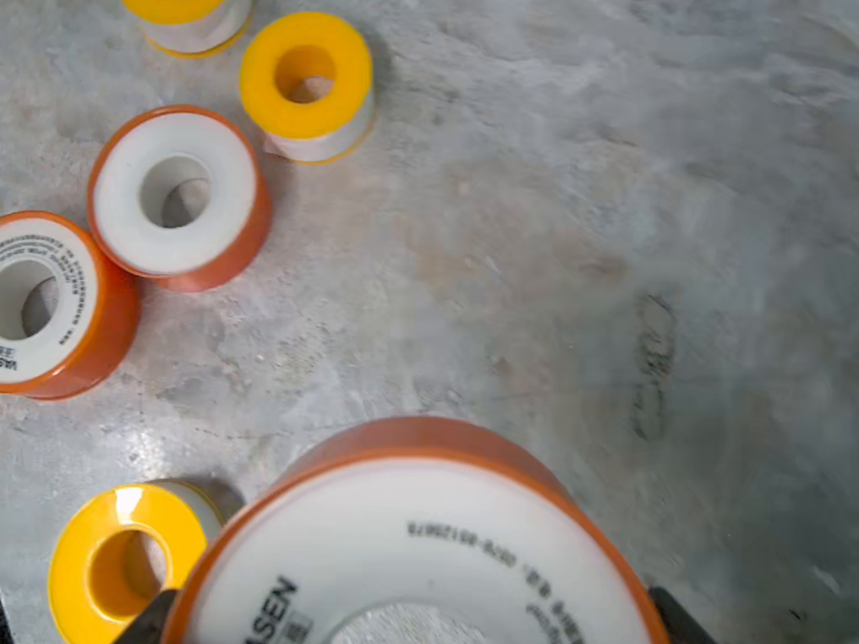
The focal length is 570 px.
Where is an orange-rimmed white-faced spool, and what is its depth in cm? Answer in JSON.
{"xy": [415, 510], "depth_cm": 7.7}
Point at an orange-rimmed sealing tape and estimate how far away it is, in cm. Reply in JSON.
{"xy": [178, 201], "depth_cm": 26.5}
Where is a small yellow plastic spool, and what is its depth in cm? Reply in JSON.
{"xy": [308, 60], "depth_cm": 25.6}
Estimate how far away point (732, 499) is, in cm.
22.5
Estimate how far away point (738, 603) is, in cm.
21.6
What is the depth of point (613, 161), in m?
0.257
